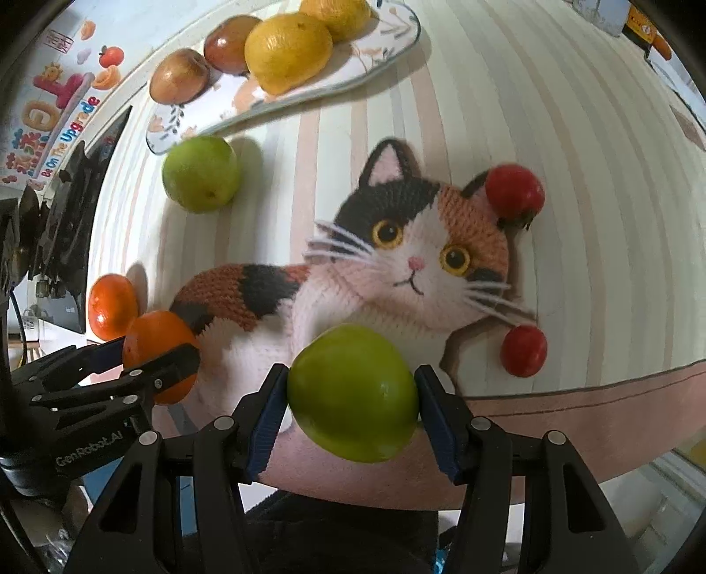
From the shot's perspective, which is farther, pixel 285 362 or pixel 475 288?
pixel 285 362

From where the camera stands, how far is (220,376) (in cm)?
17.3

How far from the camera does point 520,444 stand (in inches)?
2.47

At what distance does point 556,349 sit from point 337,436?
123 mm

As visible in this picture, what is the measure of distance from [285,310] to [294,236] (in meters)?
0.045

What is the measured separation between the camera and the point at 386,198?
0.482 ft

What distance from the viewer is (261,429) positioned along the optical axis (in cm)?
7.5

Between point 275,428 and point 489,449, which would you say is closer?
point 489,449

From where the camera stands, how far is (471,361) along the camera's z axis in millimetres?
131

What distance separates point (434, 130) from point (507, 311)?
0.116 metres

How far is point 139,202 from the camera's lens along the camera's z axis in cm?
22.0

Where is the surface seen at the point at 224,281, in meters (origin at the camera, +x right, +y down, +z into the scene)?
(-0.087, -0.013, 0.175)

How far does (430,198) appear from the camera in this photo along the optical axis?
0.140 m

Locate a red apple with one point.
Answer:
[229, 44]

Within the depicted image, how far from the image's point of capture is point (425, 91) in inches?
5.59

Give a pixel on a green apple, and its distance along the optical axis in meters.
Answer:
(353, 391), 0.091 meters

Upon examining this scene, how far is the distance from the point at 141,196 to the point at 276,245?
208 mm

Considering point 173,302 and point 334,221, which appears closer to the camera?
point 334,221

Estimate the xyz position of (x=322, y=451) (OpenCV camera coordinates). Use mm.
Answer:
(-17, 94, 150)

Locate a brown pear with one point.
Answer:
[179,81]
